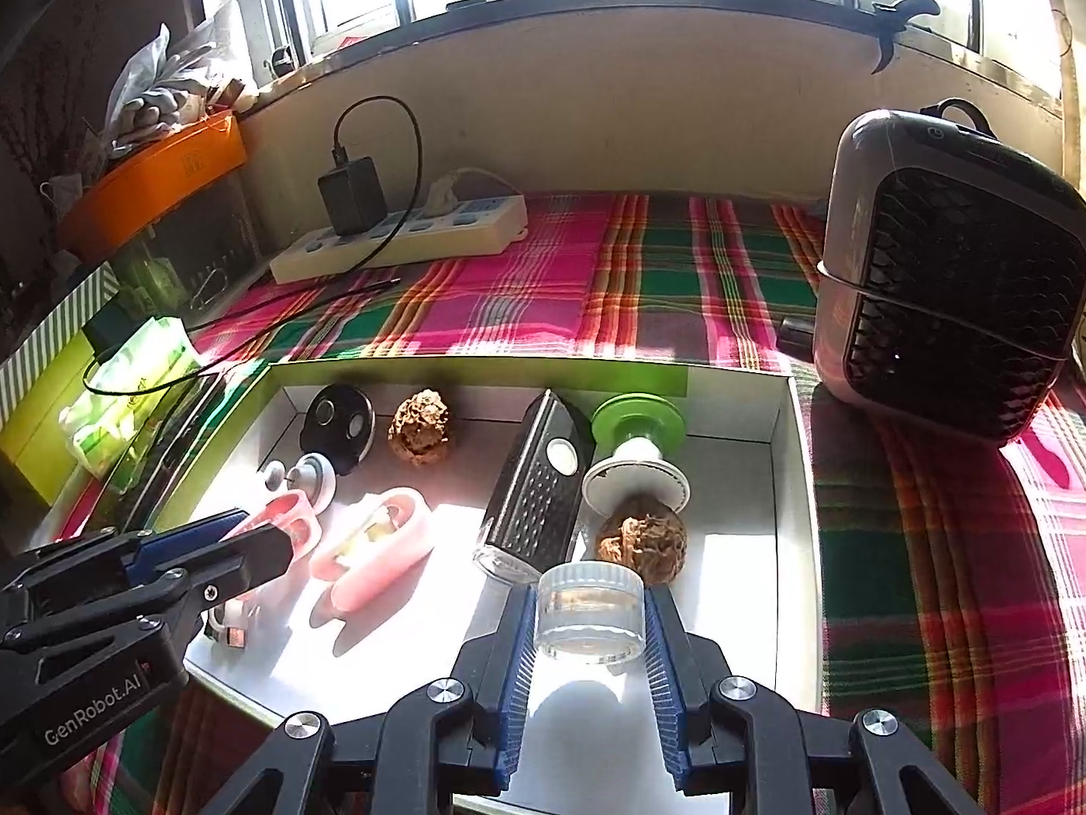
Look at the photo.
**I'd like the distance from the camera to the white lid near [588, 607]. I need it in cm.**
roughly 10.6 centimetres

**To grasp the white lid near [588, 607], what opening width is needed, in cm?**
roughly 2.6 centimetres

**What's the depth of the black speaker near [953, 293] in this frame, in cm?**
roughly 12.4 centimetres

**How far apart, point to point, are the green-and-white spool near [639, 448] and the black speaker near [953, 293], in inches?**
roughly 5.2 inches

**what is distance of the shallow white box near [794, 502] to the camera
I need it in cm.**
roughly 13.9 centimetres

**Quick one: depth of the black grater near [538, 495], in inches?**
roughly 5.8 inches

